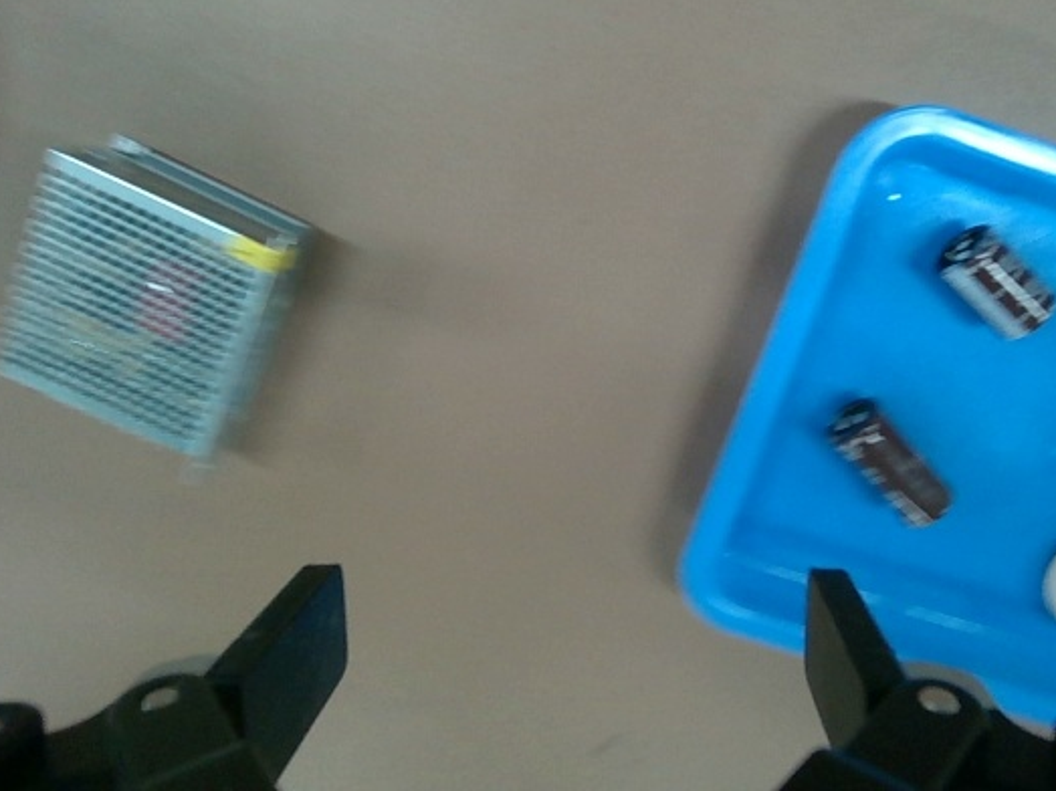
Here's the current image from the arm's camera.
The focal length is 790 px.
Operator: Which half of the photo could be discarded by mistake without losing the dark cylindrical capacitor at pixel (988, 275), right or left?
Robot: left
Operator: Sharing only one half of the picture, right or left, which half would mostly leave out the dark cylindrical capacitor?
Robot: left
